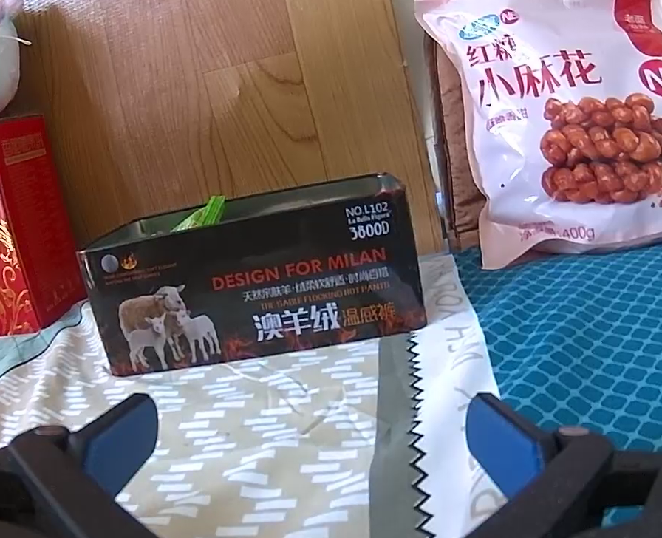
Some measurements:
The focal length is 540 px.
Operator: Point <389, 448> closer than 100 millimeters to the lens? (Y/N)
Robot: N
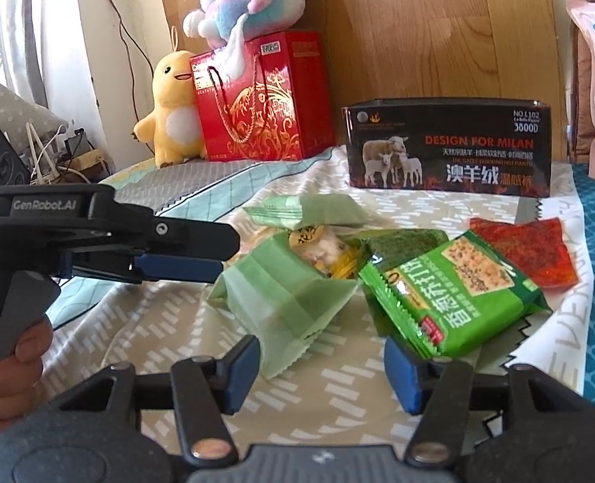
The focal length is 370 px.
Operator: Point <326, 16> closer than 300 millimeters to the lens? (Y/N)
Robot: N
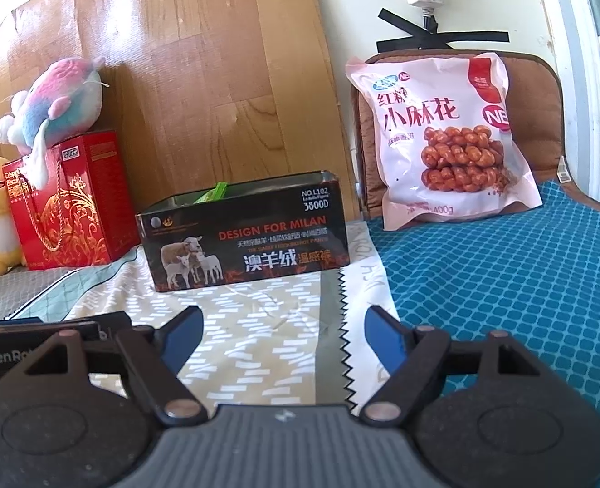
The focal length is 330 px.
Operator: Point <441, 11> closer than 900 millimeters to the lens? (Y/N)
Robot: Y
